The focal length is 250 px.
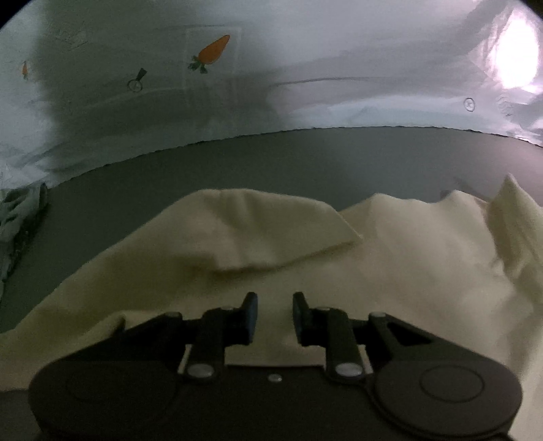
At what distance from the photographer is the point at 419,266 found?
0.573ft

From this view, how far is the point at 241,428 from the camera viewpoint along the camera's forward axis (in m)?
0.039

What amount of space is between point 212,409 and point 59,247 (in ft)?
1.304

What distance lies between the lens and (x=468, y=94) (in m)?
0.261

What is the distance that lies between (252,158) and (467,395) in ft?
1.018

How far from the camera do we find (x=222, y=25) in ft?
0.591

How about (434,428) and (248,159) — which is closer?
(434,428)

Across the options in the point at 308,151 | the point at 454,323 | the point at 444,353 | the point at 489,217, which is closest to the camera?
the point at 444,353

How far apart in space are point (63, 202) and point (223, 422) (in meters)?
0.511

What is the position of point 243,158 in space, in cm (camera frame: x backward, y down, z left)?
(-30.8, -10.1, 4.4)

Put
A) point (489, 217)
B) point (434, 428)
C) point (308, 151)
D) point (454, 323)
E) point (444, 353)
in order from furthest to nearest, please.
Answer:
point (308, 151), point (489, 217), point (454, 323), point (444, 353), point (434, 428)

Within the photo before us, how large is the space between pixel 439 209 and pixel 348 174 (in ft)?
0.345

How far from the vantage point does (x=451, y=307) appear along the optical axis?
14.9 centimetres

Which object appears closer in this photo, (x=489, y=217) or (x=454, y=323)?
(x=454, y=323)

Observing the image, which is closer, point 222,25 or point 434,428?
point 434,428

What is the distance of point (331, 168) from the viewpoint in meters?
0.273

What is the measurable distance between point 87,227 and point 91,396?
13.80 inches

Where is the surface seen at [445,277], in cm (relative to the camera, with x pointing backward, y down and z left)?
(-16.4, 3.0, -13.0)

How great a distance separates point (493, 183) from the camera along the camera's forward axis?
0.734ft

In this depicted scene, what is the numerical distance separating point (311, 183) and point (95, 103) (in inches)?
11.66

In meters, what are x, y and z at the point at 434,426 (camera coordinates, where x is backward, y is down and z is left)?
(-0.033, 0.038, -0.031)

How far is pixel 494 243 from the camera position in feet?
0.571

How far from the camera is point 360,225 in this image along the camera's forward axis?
211 mm
